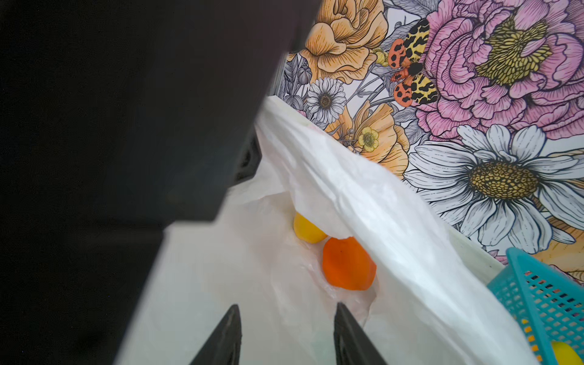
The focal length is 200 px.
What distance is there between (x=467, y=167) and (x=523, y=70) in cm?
17.8

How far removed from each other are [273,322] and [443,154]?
0.499 metres

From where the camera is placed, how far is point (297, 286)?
10.70 inches

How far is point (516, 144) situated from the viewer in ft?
1.301

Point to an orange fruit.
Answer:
(347, 262)

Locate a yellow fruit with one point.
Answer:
[306,229]

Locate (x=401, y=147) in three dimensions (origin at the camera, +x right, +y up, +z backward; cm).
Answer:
(29.4, 10.3, -52.3)

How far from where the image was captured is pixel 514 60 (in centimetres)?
36.0

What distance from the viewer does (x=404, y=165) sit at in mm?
533

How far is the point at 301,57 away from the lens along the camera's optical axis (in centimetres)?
59.5

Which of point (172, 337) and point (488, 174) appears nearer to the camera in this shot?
point (172, 337)

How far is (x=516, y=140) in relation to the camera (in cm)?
39.5

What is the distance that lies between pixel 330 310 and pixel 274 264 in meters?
0.090

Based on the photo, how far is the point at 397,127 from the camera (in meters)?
0.511

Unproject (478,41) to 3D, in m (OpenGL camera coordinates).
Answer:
(0.353, 0.257, -0.377)

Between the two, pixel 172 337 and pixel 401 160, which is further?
pixel 401 160

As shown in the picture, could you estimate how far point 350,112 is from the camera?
22.39 inches

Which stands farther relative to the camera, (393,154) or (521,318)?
(393,154)

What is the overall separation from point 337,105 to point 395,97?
0.491 ft
